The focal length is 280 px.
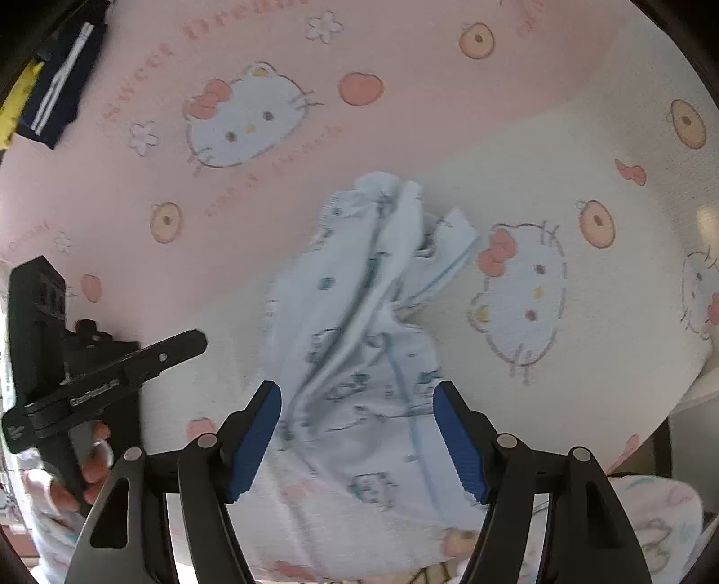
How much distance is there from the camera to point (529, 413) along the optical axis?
0.202 meters

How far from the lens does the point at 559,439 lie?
18.6cm

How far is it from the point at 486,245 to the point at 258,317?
0.252 meters

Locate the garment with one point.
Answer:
(360, 360)

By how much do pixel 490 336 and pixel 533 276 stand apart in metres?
0.074

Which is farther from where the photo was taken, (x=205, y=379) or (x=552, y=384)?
(x=205, y=379)

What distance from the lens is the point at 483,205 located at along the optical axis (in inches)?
10.04

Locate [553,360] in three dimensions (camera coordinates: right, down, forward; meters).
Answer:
(0.181, 0.051, 0.206)

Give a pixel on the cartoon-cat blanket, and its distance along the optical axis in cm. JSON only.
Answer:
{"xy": [562, 144], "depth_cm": 23.6}

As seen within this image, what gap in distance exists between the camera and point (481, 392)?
22.0 centimetres

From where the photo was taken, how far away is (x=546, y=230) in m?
0.231

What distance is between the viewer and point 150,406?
12.69 inches

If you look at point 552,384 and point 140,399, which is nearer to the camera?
point 552,384

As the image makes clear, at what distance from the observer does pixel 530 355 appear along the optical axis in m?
0.214

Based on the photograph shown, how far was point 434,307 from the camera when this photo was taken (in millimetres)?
249

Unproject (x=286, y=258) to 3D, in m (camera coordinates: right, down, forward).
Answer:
(-0.080, -0.052, 0.300)

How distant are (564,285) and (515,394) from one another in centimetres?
11.7

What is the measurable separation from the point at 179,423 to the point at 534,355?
0.434 meters

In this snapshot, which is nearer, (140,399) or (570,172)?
(570,172)
